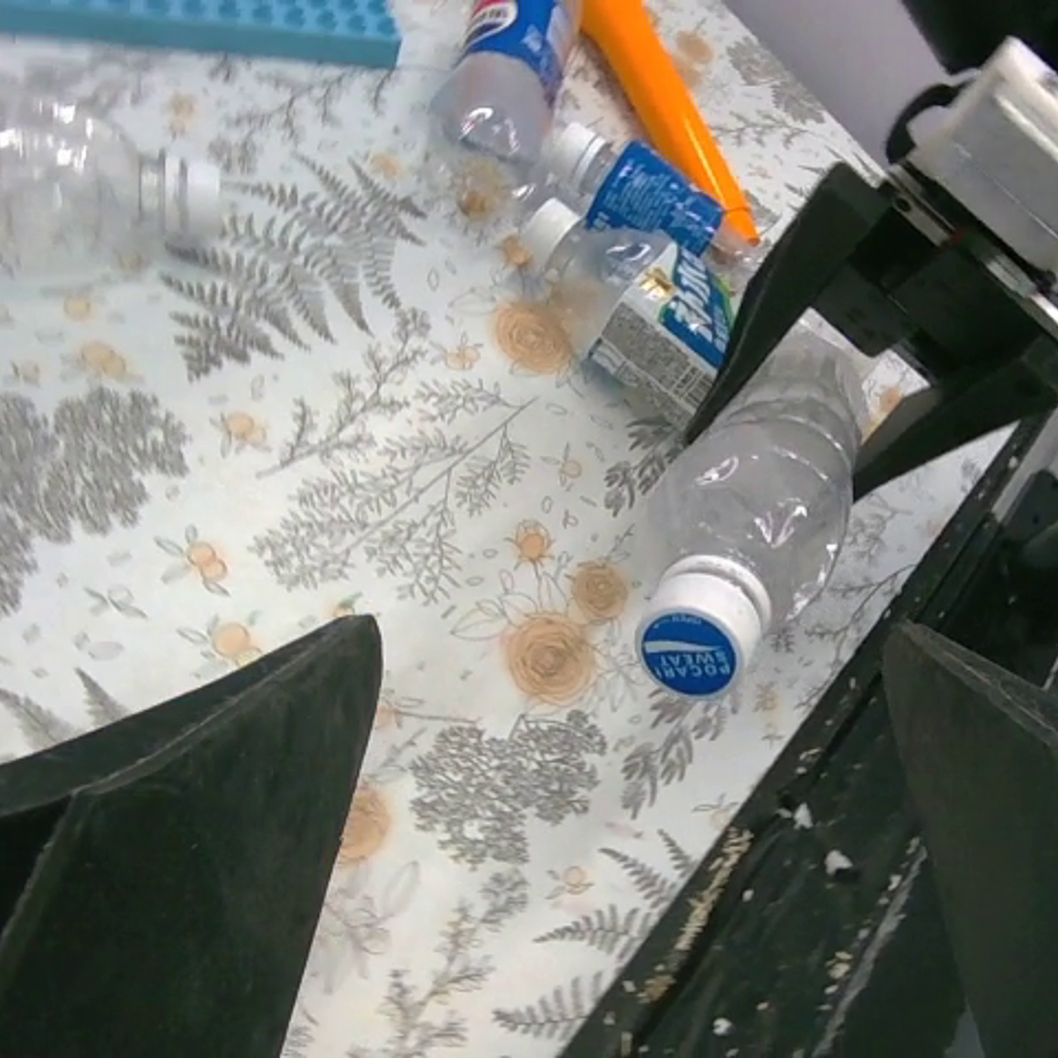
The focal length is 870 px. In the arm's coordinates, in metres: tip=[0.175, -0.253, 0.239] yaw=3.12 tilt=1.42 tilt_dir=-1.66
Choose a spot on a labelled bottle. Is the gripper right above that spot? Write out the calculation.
Labelled bottle: at (494, 104)
Where the gripper would land: (386, 849)
Offset right in the picture ≈ -0.016 m (measured parallel to the ground, though from here the point appears right of the landing spot)
Offset up in the picture ≈ 0.331 m
Picture right, in the arm's axes = (cos(yaw), sin(yaw)) = (cos(3.12), sin(3.12)) = (-1.000, 0.022)
Picture up, in the arm's axes = (-sin(yaw), cos(yaw)) = (-0.022, -1.000)
Move = offset right · picture right + offset up · picture up = -0.016 · (-1.000, 0.022) + 0.331 · (-0.022, -1.000) = (0.009, -0.331) m
New position = tip + move = (0.175, -0.253) + (0.009, -0.331) = (0.184, -0.584) m
Length of the move = √(0.009² + (-0.331)²) = 0.331 m
Lined up (within 0.02 m)? 0.331 ≥ 0.02, so no
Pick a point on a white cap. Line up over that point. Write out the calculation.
White cap: at (554, 221)
Where the gripper would land: (386, 849)
Offset right in the picture ≈ 0.025 m
Offset up in the picture ≈ 0.289 m
Picture right, in the arm's axes = (cos(yaw), sin(yaw)) = (cos(3.12), sin(3.12)) = (-1.000, 0.022)
Picture up, in the arm's axes = (-sin(yaw), cos(yaw)) = (-0.022, -1.000)
Move = offset right · picture right + offset up · picture up = 0.025 · (-1.000, 0.022) + 0.289 · (-0.022, -1.000) = (-0.031, -0.288) m
New position = tip + move = (0.175, -0.253) + (-0.031, -0.288) = (0.144, -0.541) m
Length of the move = √((-0.031)² + (-0.288)²) = 0.290 m
Lined up to begin with (within 0.02 m)? 0.290 ≥ 0.02, so no
